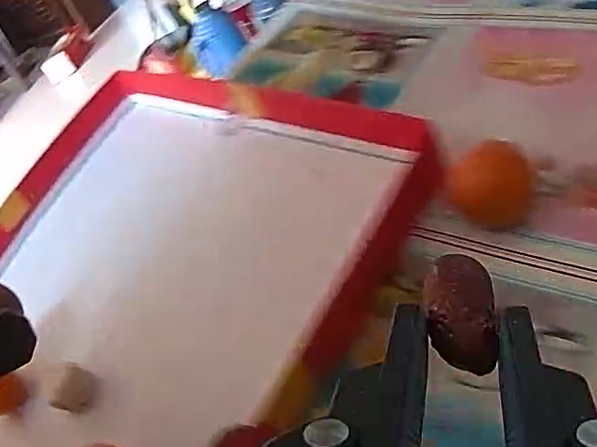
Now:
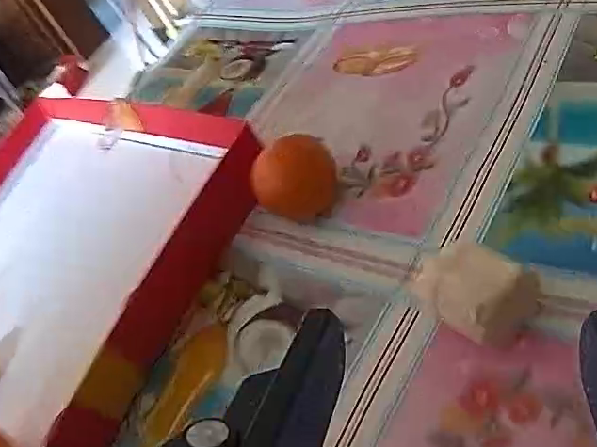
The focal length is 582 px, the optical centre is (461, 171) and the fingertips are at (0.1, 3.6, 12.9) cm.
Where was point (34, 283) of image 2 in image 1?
[143, 279]
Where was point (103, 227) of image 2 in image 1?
[228, 220]
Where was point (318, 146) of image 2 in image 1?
[517, 154]
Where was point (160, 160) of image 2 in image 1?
[294, 152]
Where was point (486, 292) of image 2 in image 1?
out of view
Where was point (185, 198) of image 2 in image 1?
[363, 198]
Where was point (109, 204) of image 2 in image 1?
[232, 196]
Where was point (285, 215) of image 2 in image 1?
[479, 222]
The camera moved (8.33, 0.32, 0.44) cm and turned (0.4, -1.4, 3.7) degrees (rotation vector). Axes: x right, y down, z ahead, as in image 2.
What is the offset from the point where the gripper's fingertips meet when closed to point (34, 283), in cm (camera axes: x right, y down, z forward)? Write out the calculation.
Match in image 1: (143, 279)
Lens distortion: too large to triangulate
Depth ≈ 25.0 cm
Right of the camera ≈ -23.3 cm
Down from the camera ≈ 6.1 cm
Offset = (right, down, depth) − fingertips = (-23.3, 6.1, 25.0) − (0.1, 3.6, 12.9) = (-23.4, 2.5, 12.1) cm
Is that point where the fingertips would close? no
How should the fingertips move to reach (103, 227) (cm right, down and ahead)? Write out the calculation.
Match in image 1: (228, 220)
Lens distortion: too large to triangulate
Depth ≈ 26.2 cm
Right of the camera ≈ -18.8 cm
Down from the camera ≈ 2.9 cm
Offset = (right, down, depth) − fingertips = (-18.8, 2.9, 26.2) − (0.1, 3.6, 12.9) = (-18.9, -0.7, 13.3) cm
Is that point where the fingertips would close? no
